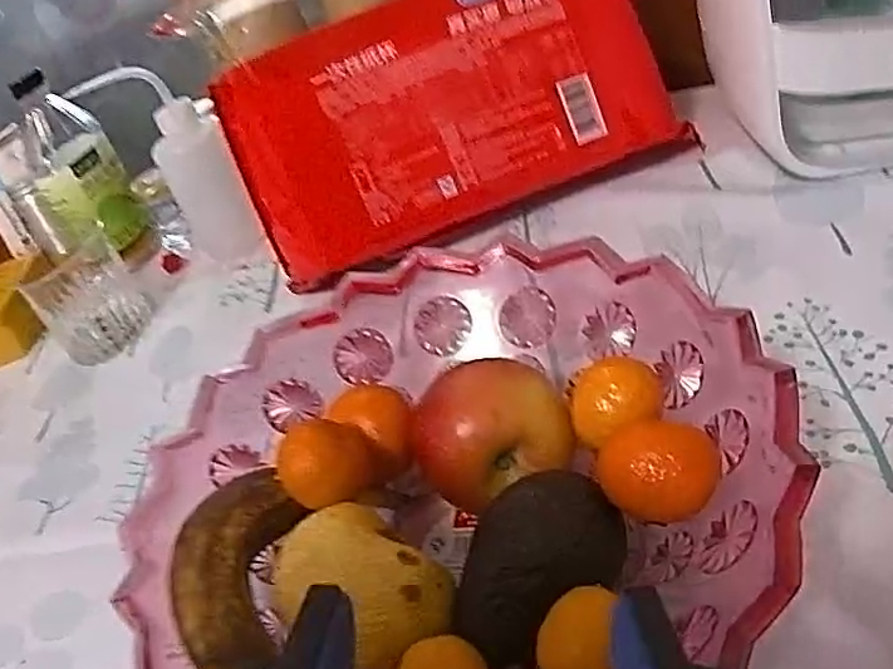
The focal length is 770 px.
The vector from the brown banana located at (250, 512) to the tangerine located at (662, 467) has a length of 6.4 inches.
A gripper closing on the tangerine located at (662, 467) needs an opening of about 1.8 inches.
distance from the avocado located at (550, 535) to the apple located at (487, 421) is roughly 2.4 inches
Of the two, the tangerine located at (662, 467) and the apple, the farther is the apple.
